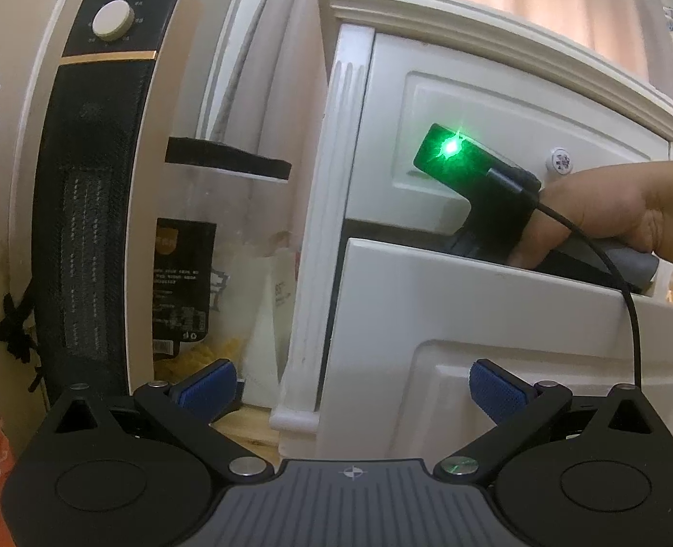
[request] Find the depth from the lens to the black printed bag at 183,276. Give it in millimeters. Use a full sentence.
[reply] Along the camera's viewing axis, the black printed bag at 183,276 is 443 mm out.
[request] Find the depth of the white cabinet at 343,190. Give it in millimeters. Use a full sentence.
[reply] Along the camera's viewing axis, the white cabinet at 343,190 is 309 mm out.
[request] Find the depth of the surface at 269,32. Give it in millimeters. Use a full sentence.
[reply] Along the camera's viewing axis, the surface at 269,32 is 672 mm out.
